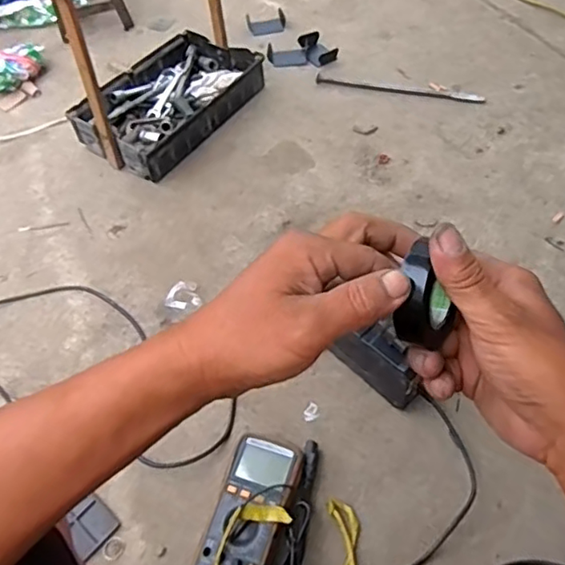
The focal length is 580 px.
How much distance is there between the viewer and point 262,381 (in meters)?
0.30

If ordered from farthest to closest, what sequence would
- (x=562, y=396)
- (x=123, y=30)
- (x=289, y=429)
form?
(x=123, y=30)
(x=289, y=429)
(x=562, y=396)

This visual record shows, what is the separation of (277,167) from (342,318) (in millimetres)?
765

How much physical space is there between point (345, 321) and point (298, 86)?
3.046 ft

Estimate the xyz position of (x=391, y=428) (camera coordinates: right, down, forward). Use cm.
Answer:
(14.6, 19.2, 78.7)

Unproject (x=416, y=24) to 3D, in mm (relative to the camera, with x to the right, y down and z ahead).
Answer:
(290, -560, 1198)

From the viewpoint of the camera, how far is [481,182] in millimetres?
969

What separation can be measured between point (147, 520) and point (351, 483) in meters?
0.25

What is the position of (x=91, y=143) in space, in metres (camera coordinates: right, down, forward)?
(-0.338, -0.248, 1.043)

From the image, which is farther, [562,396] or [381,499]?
[381,499]

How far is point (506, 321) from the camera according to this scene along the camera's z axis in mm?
296

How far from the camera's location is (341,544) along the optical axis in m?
0.71

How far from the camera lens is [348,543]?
71.0 centimetres

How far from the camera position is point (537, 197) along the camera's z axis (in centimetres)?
94.4

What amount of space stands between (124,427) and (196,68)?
37.55 inches

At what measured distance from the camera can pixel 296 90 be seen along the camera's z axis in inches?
44.20

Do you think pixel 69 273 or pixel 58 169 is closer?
pixel 69 273

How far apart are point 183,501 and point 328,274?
0.54 m

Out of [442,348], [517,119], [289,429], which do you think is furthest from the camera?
[517,119]

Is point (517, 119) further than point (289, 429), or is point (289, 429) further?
point (517, 119)

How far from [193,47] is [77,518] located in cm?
83.6

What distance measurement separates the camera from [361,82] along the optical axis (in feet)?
3.68

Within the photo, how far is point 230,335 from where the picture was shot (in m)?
0.29
